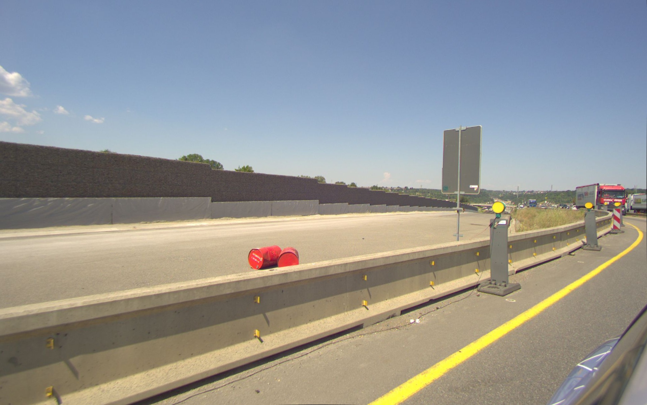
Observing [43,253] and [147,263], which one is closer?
[147,263]

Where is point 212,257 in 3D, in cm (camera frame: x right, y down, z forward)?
(-350, 184, 1100)

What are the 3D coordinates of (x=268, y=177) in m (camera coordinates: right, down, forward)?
(-5.85, -2.40, 38.73)

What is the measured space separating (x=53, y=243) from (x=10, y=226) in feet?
29.1

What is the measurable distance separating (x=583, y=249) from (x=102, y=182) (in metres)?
26.5

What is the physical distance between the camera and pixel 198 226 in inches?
899

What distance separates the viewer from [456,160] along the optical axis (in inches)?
423

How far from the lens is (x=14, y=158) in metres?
19.0

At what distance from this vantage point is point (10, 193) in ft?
62.0

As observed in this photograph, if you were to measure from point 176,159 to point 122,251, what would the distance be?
1807 centimetres

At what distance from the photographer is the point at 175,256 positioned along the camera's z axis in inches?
434

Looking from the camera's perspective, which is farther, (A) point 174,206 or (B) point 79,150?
(A) point 174,206

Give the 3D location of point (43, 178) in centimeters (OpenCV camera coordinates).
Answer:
(-1667, -116, 2022)

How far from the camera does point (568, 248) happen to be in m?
9.43

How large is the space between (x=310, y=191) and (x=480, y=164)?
122ft

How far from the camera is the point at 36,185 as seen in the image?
19.9m

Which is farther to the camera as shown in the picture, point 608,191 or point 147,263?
point 608,191

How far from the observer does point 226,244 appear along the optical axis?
46.6ft

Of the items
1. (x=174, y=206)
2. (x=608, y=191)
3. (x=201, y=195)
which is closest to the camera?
(x=174, y=206)

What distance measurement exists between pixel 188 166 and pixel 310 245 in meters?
18.8

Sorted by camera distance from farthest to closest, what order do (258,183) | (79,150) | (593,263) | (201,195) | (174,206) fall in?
1. (258,183)
2. (201,195)
3. (174,206)
4. (79,150)
5. (593,263)

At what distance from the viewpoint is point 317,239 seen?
1660 cm

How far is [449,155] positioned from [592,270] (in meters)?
4.91
